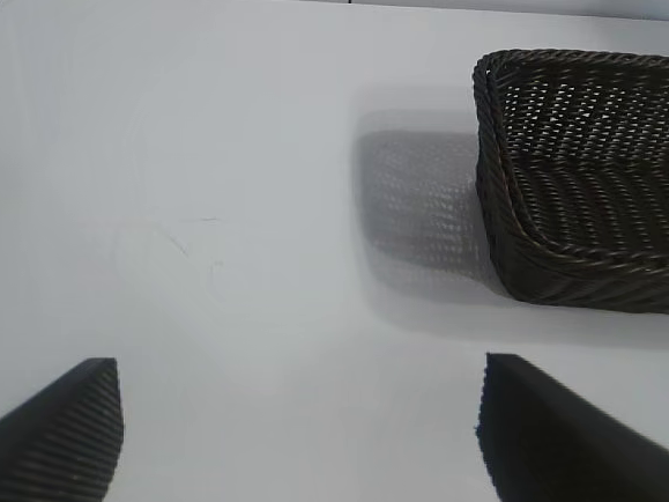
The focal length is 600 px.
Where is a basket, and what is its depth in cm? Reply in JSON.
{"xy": [572, 168], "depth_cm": 51.2}
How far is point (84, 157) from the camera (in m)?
0.496
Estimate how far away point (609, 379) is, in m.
0.394
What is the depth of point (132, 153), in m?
0.503
